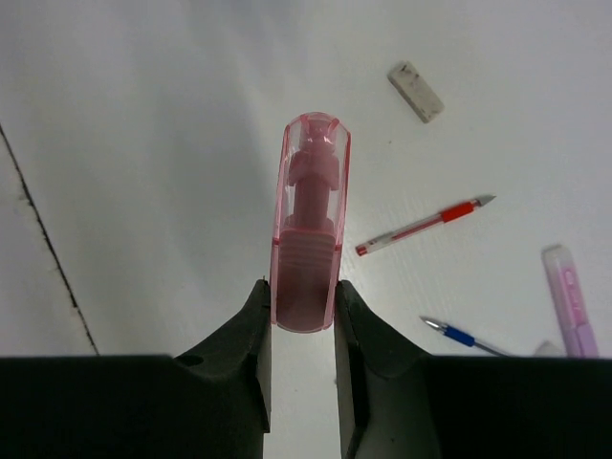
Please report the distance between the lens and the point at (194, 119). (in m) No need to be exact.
The point at (194, 119) sits about 0.32 m away.

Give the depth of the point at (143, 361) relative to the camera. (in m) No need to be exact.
Estimated at 0.04 m.

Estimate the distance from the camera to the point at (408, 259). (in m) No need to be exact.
Maybe 0.35 m.

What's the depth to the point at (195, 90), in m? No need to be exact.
Approximately 0.32 m.

